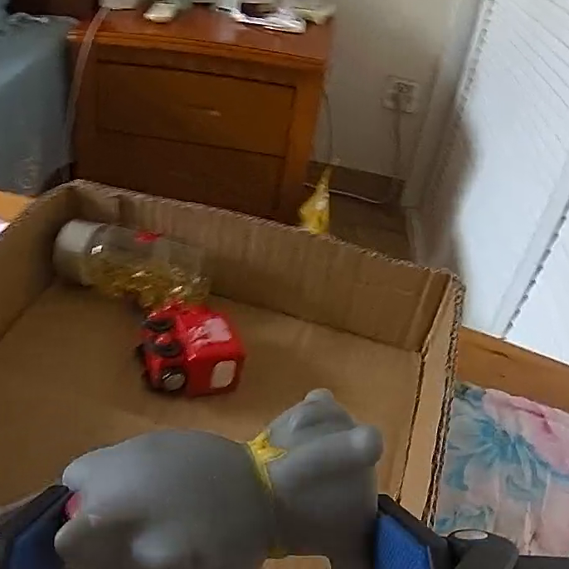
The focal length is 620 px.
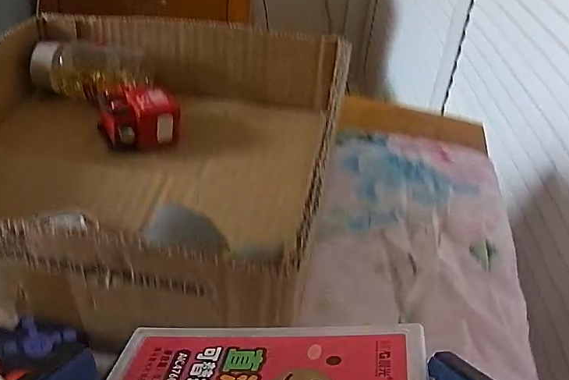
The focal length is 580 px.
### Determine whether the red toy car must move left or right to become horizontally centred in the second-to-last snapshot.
right

